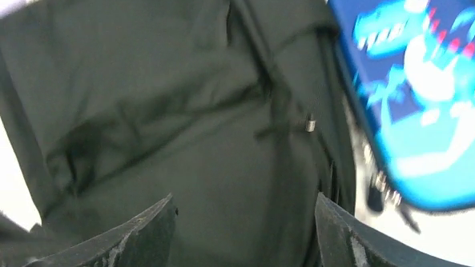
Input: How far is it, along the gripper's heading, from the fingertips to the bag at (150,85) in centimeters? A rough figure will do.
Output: 16 cm
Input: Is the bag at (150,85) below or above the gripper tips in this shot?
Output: above
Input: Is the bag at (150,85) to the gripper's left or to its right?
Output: left
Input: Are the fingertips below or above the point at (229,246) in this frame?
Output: above
